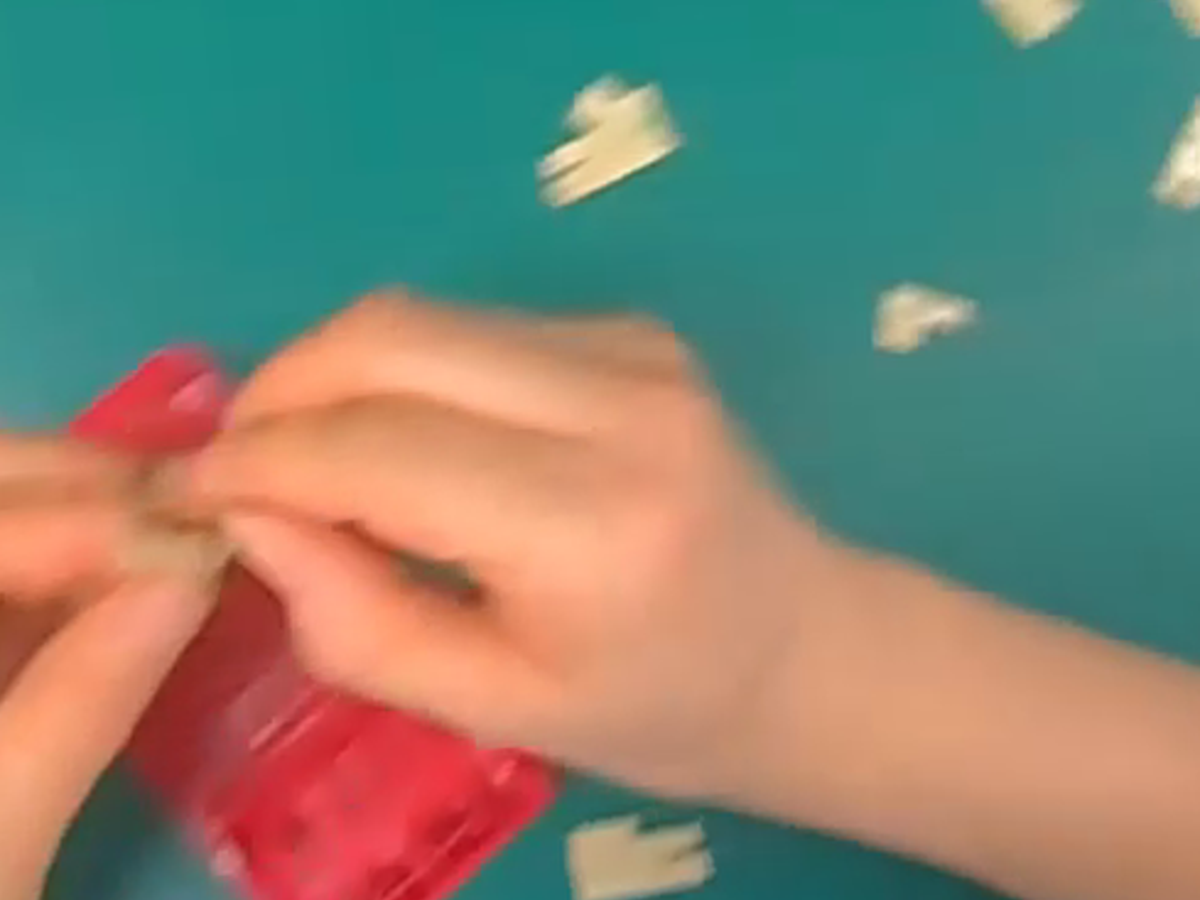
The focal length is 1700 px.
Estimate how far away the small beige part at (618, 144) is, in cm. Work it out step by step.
Opposite edges: (537, 177), (670, 110)
Physical size ~ 3.3 cm
Size in pixels = sqrt((670 - 537)**2 + (177 - 110)**2) = 149 px
Distance = focal length * physical size / size in pixels = 1700 * 3.3 / 149 = 37.7 cm
